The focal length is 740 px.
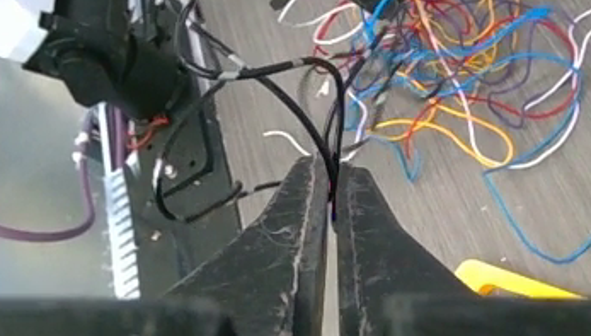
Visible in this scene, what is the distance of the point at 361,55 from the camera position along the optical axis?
0.55 metres

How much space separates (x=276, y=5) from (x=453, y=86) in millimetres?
197

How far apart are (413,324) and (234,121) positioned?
0.58 m

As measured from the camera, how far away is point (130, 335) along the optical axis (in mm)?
35

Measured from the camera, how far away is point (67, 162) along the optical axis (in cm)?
71.8

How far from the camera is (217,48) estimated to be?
653 mm

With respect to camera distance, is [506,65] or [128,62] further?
[128,62]

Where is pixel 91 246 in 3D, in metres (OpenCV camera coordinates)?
(-0.174, 0.065, 0.655)

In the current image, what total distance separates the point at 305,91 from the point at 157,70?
13.0cm

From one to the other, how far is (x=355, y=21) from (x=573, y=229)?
0.24 meters

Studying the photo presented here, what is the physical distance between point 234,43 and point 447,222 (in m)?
0.27

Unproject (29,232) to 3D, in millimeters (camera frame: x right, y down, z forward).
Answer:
(-243, 57, 703)

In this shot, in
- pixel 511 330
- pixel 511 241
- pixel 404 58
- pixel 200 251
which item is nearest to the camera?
pixel 511 330

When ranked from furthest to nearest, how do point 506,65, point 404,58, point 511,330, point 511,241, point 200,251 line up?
point 200,251 → point 404,58 → point 506,65 → point 511,241 → point 511,330

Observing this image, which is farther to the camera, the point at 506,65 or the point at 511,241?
the point at 506,65

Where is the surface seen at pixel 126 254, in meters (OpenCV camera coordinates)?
(-0.137, 0.069, 0.625)

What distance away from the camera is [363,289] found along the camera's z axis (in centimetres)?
8.4

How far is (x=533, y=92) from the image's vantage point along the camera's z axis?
46.2 cm

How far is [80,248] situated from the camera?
2.170 feet

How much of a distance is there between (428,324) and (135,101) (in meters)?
0.60

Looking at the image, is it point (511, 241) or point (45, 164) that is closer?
point (511, 241)

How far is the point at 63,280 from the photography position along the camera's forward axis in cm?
66.1

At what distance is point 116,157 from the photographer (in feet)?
2.21
